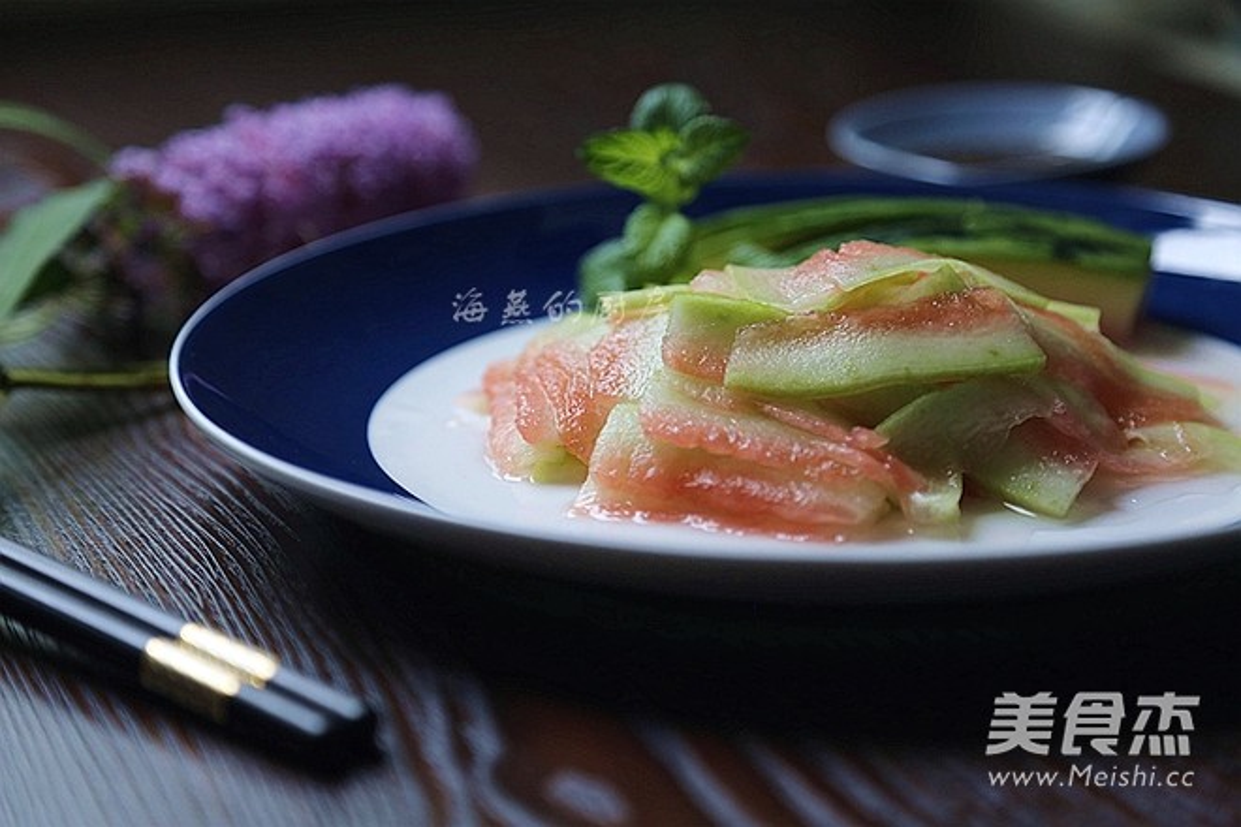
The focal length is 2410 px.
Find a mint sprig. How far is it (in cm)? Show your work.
Location: (662, 183)
Endpoints: (591, 301), (694, 89)
Size in pixels = sqrt((694 - 591)^2 + (301 - 89)^2) = 236 px
Real size ≈ 4.7 cm
Distance from the camera = focal length * real size / size in pixels = 2410 * 4.7 / 236 = 48.0 cm
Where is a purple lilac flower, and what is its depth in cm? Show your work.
Location: (301, 171)
Endpoints: (140, 198), (474, 138)
Size in pixels = sqrt((474 - 140)^2 + (198 - 138)^2) = 339 px
Real size ≈ 7.8 cm
Distance from the camera = focal length * real size / size in pixels = 2410 * 7.8 / 339 = 55.5 cm
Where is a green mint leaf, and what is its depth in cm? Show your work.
Location: (636, 162)
Endpoints: (585, 141), (691, 192)
Size in pixels = sqrt((691 - 585)^2 + (192 - 141)^2) = 118 px
Real size ≈ 2.3 cm
Distance from the camera = focal length * real size / size in pixels = 2410 * 2.3 / 118 = 47.0 cm
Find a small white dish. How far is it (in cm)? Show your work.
Location: (997, 132)
Endpoints: (828, 136), (1166, 128)
Size in pixels = sqrt((1166 - 828)^2 + (136 - 128)^2) = 338 px
Real size ≈ 9.6 cm
Distance from the camera = focal length * real size / size in pixels = 2410 * 9.6 / 338 = 68.4 cm
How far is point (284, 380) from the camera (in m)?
0.44
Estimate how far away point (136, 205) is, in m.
0.53
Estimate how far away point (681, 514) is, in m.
0.39
